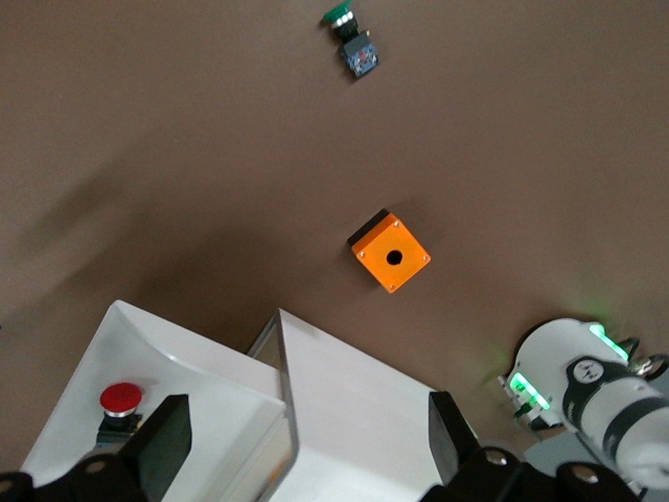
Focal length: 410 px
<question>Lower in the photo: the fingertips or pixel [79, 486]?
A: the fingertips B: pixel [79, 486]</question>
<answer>B</answer>
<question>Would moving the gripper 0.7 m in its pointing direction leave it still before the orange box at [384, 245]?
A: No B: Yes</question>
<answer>A</answer>
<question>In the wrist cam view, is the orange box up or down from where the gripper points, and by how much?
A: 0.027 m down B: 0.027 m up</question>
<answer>B</answer>
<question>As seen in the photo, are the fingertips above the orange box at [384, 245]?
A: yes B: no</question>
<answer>B</answer>
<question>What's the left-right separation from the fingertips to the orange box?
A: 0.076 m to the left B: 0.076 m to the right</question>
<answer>B</answer>
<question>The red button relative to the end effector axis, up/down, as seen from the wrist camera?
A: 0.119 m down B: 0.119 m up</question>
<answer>A</answer>
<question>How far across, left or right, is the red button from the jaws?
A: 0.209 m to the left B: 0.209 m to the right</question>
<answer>A</answer>
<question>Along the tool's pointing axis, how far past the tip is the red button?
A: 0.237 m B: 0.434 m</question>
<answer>A</answer>
